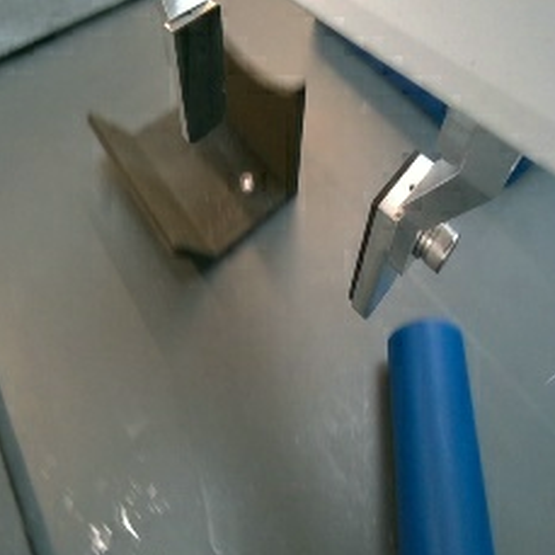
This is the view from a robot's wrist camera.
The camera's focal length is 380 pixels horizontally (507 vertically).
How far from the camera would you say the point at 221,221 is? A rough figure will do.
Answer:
Depth: 27 cm.
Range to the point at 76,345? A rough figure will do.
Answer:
23 cm or so.
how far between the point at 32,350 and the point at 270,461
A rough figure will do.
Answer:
The distance is about 16 cm.
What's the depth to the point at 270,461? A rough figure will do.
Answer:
I'd estimate 21 cm.
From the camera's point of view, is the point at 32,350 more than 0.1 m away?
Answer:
Yes
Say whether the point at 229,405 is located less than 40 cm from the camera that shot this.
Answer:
Yes
